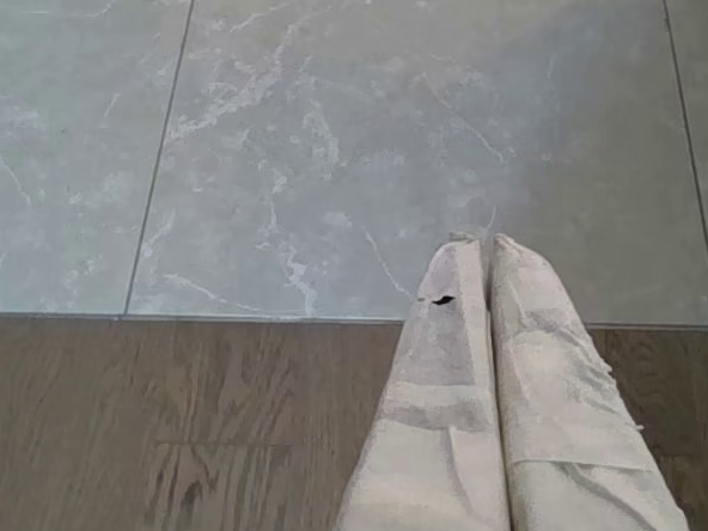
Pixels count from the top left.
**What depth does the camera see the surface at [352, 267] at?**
82.8 cm

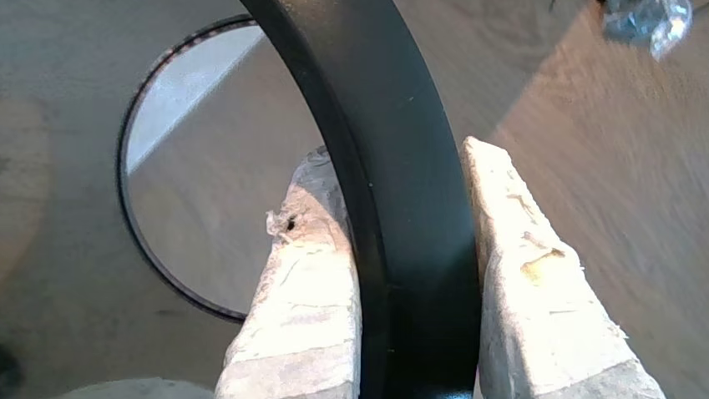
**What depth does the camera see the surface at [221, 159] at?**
75.6 cm

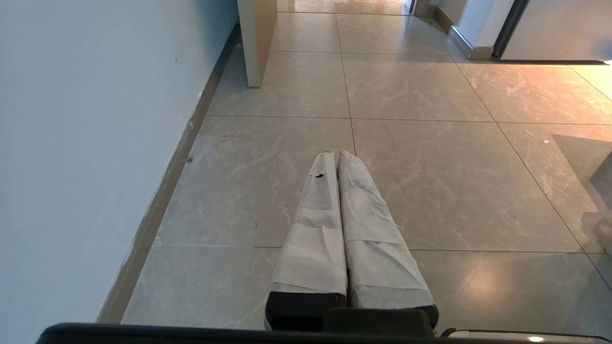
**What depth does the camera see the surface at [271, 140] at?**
117.7 cm

